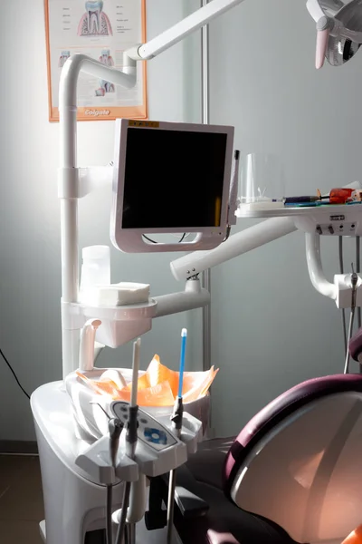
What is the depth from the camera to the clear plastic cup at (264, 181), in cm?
235.0
